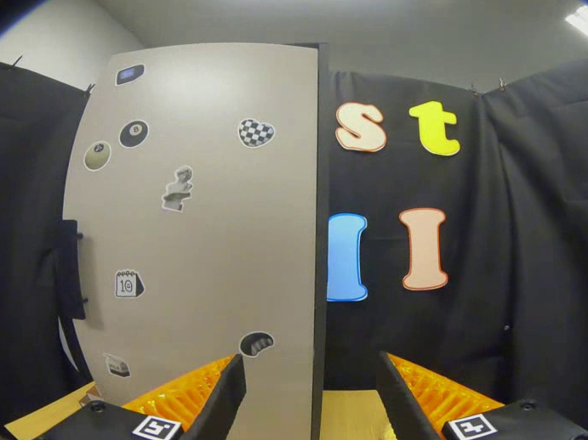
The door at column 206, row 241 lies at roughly 0.321 m from the camera.
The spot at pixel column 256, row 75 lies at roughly 0.343 m from the camera.
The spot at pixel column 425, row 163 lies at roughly 0.888 m from the camera.
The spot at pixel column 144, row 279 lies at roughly 0.306 m from the camera.
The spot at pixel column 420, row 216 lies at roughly 0.844 m from the camera.
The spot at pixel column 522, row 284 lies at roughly 0.605 m from the camera.
